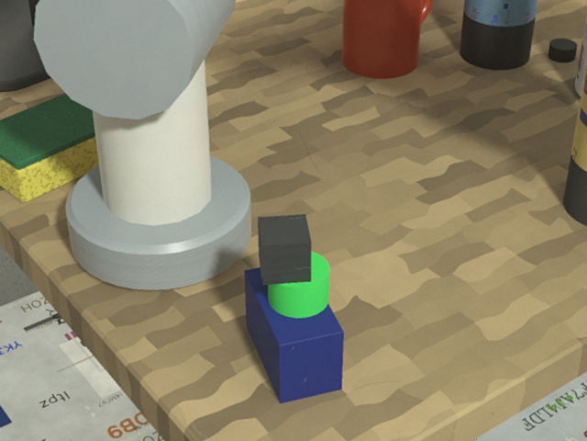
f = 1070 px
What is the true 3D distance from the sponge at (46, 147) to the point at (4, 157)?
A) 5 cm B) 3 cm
B
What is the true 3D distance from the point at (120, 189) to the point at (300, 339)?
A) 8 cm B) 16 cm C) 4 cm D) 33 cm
B
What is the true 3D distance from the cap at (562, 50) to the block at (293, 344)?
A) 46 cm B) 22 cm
A
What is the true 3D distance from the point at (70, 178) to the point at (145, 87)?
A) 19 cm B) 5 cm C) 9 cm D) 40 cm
A
